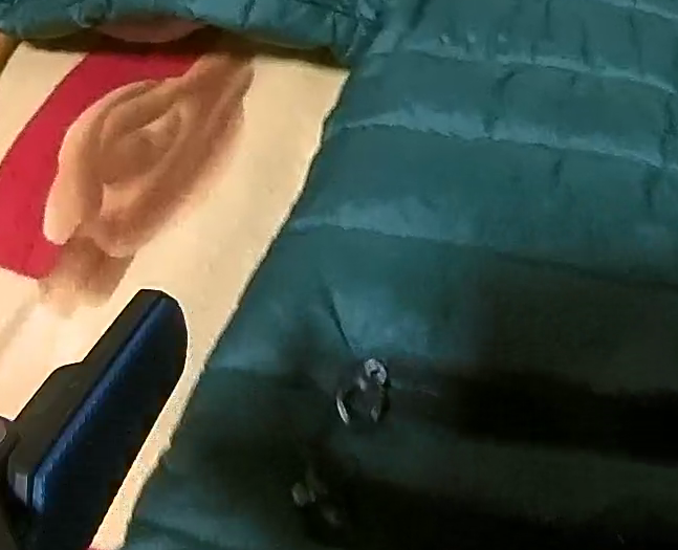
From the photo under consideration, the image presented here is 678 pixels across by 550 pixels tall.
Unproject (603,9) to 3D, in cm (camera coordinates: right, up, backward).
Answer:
(11.6, 11.6, -25.2)

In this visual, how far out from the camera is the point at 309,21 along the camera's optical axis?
0.250 metres

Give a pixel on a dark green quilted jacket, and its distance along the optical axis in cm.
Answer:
[565,92], 22.8 cm

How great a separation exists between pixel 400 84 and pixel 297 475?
0.489 feet

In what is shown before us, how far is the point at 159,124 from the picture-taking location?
28.7 cm

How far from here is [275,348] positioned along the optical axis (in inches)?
7.44

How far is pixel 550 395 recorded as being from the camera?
171 mm

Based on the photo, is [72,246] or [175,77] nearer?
[72,246]

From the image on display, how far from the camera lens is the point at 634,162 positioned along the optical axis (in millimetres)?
206

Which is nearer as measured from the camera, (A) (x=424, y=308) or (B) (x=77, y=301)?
(A) (x=424, y=308)

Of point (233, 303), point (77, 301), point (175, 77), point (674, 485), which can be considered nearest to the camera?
point (674, 485)

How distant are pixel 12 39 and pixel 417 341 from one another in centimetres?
32.7

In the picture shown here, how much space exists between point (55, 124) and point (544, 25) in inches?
9.40

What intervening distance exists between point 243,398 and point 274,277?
0.040 m

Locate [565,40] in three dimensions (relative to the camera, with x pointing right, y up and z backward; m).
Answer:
(0.093, 0.096, -0.242)

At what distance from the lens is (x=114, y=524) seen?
0.626 ft

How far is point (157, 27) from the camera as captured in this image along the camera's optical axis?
0.947 feet

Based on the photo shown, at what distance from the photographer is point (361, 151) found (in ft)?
0.734
